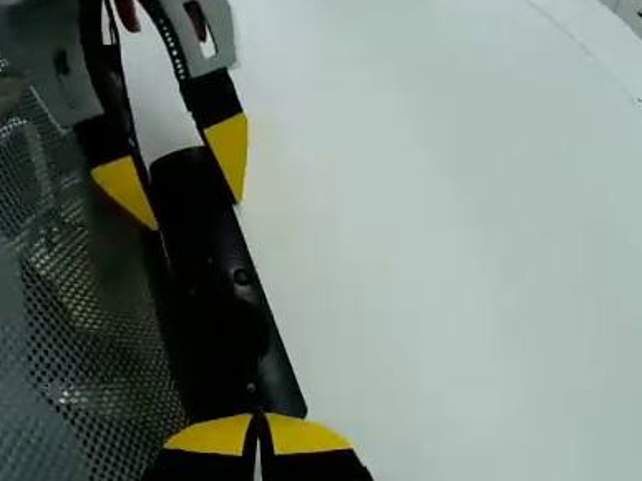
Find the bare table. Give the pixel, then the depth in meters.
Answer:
(476, 191), 0.198 meters

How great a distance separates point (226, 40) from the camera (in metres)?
0.127

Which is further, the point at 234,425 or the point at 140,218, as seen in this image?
the point at 140,218

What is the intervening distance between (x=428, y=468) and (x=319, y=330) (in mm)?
86

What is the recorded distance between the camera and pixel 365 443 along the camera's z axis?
13.5 centimetres

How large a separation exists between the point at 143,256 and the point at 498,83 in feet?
0.993

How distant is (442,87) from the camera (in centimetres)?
24.2

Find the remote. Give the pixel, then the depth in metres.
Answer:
(211, 282), 0.144 metres

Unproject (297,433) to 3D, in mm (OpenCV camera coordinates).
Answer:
(-5, 55, 89)

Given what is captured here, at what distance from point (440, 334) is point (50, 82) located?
0.209m

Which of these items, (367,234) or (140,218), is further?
(367,234)

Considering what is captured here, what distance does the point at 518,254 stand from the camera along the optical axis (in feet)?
0.595

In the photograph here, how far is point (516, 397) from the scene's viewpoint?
14.6cm

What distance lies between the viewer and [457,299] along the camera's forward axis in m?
0.168

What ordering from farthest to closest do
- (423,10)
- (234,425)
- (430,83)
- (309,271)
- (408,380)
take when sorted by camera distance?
(423,10)
(430,83)
(309,271)
(408,380)
(234,425)

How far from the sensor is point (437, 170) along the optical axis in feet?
0.666

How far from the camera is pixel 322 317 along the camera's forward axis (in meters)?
0.160

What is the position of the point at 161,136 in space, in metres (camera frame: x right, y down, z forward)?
(-0.102, -0.070, 0.205)

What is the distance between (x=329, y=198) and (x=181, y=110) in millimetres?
123
